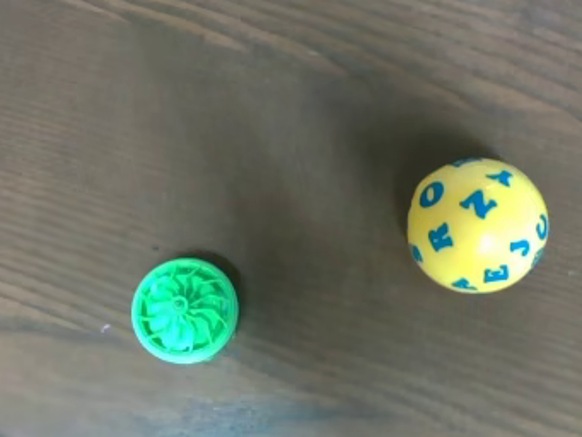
Hey, how wide's the green toy? roughly 5.1 centimeters
In this picture, how far from the camera is the green toy? Looks like 26.8 centimeters.
